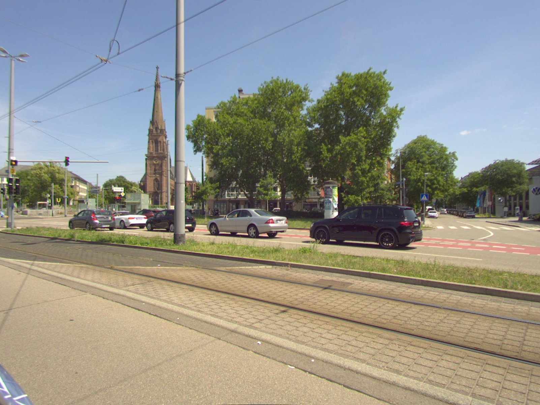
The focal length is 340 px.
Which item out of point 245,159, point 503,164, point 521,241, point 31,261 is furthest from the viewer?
point 503,164

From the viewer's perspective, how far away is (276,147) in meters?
45.8

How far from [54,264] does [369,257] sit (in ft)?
29.5

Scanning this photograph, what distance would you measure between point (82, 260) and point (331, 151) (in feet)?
109

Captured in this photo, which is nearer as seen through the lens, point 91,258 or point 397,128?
point 91,258

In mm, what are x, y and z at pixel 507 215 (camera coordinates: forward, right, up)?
(66445, 45766, -2489)

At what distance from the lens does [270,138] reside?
1727 inches

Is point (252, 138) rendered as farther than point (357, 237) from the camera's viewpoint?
Yes

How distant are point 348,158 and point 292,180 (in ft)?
25.1

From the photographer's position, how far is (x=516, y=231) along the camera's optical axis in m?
27.2

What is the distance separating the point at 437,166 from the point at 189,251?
7128 cm

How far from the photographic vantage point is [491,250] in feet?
42.8

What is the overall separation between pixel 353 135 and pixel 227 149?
1983 centimetres

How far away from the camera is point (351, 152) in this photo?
40.1 meters

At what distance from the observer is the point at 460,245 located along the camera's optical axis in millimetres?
15230

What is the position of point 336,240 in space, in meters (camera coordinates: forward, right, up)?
(14.03, 2.76, -1.51)

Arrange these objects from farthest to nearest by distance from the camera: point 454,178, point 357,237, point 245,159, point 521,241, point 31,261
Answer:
1. point 454,178
2. point 245,159
3. point 521,241
4. point 357,237
5. point 31,261

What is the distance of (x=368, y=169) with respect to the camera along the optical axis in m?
27.4

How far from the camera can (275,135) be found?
48246mm

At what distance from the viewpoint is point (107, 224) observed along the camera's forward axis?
2236 centimetres

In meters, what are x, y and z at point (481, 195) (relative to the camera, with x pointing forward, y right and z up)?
(77.42, 47.45, 1.61)

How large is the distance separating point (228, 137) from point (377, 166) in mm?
20826

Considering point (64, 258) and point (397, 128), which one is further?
point (397, 128)
